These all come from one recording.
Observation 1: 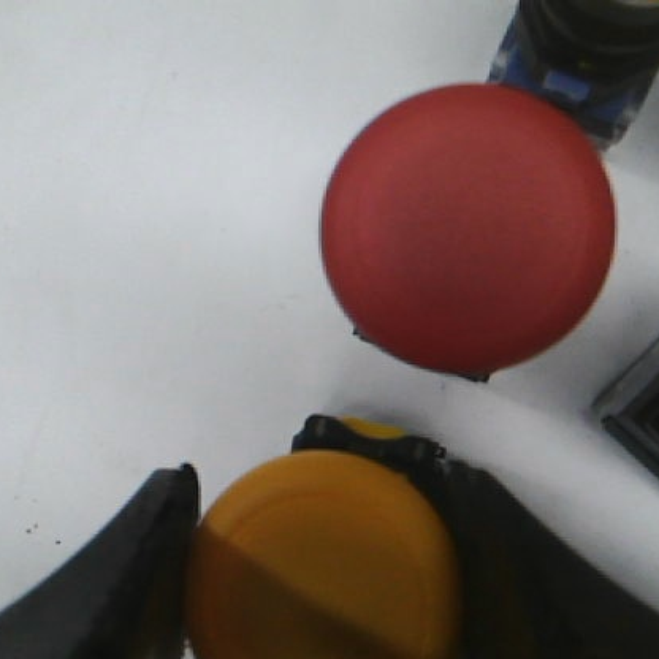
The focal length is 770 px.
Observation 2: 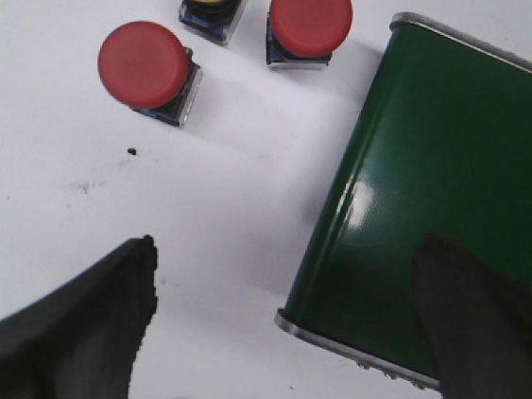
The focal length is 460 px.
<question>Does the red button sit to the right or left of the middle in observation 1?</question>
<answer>right</answer>
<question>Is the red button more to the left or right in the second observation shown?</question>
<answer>left</answer>
